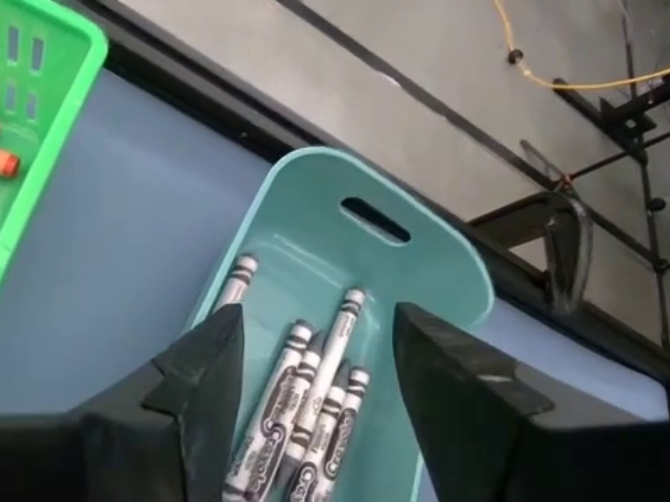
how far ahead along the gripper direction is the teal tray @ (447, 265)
0.073m more.

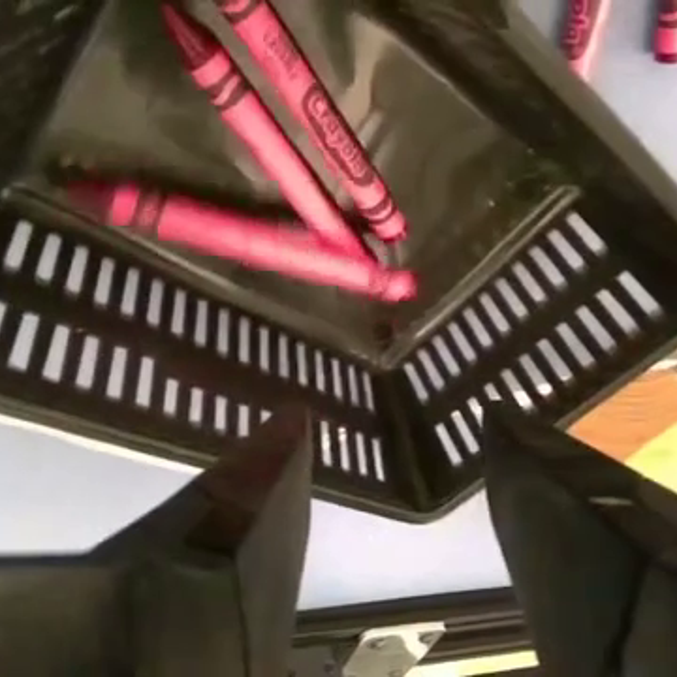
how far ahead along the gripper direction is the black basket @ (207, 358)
0.053m more.

